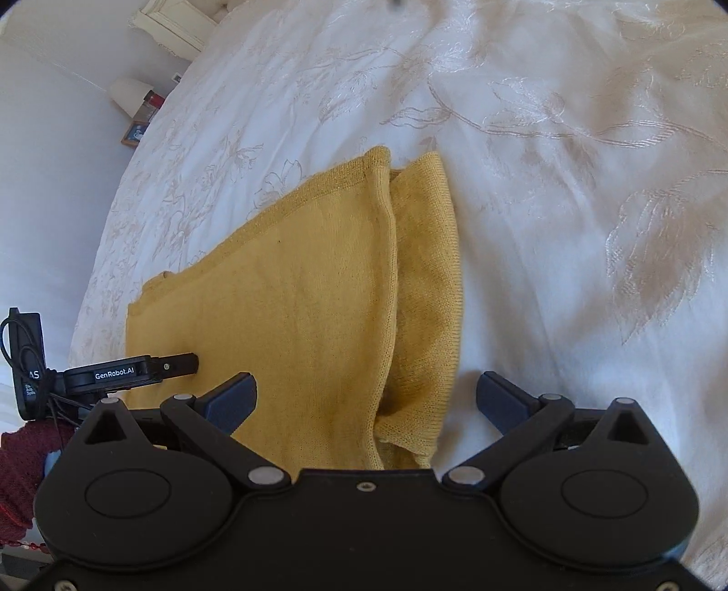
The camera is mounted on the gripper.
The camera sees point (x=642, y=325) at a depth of 9.2cm.
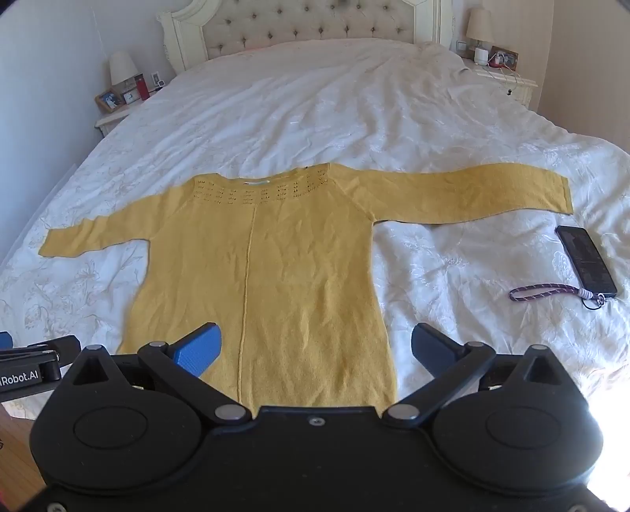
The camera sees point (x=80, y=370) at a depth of 6.2cm.
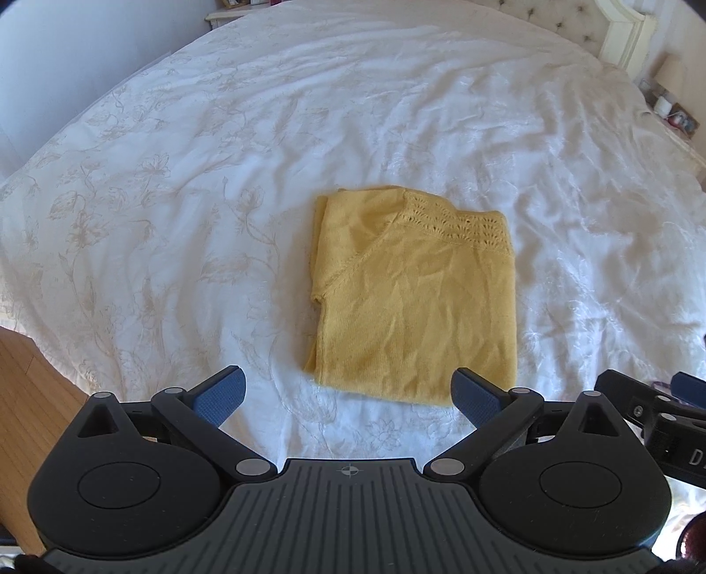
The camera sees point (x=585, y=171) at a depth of 46.0cm.
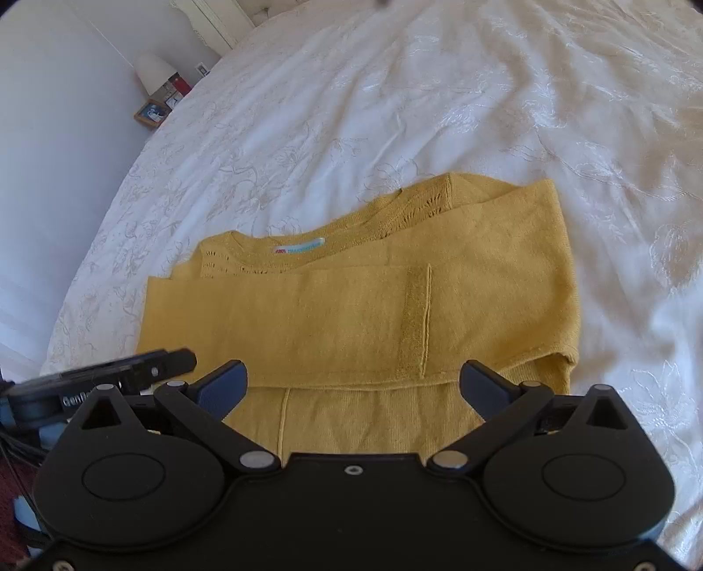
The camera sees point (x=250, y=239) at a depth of 35.4cm.
